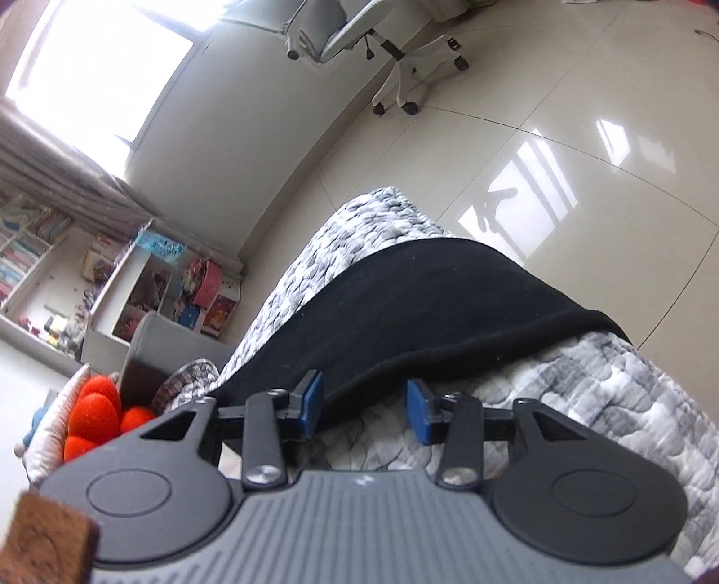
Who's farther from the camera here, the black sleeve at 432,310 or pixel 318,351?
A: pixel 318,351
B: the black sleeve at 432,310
A: pixel 318,351
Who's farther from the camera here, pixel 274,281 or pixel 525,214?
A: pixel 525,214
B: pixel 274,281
B: pixel 274,281
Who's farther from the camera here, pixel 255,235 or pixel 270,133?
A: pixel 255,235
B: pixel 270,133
A: pixel 255,235
